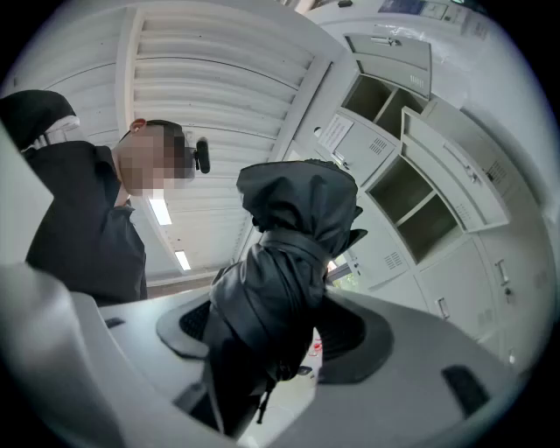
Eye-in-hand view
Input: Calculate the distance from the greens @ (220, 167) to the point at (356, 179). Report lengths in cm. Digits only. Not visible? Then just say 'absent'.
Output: absent
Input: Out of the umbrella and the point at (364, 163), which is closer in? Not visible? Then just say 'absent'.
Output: umbrella
